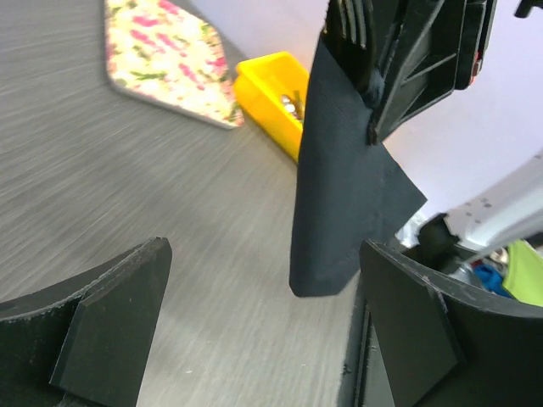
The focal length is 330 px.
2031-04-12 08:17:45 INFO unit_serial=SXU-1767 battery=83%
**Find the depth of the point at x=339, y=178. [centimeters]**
18.8 centimeters.

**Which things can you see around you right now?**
I can see dark gripper fingers, another black gripper with a dark flat piece hanging by it, a floral-patterned square item, a yellow bin and a grey wood-grain surface.

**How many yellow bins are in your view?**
There is one yellow bin.

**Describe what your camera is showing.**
A tilted view over a grey wood-grain surface shows a black gripper with a dark, flat piece hanging by it, with a floral square item and a yellow container further back.

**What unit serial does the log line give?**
SXU-1767

